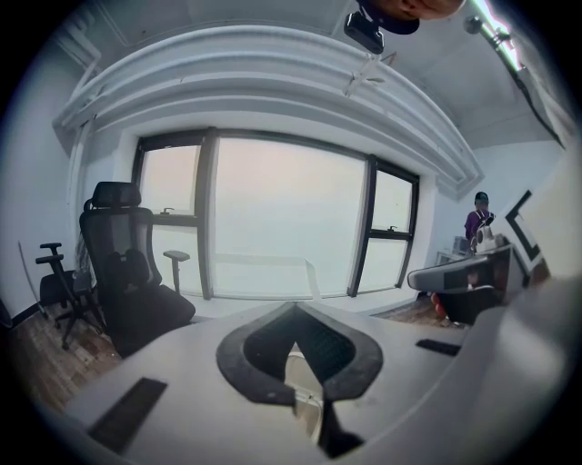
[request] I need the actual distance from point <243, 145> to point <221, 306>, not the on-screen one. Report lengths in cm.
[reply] 165cm.
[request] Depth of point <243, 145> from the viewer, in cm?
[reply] 119cm.
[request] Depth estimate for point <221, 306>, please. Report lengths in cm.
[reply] 120cm.
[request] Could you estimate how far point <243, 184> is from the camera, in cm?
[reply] 126cm.
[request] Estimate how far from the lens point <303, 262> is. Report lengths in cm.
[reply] 148cm.
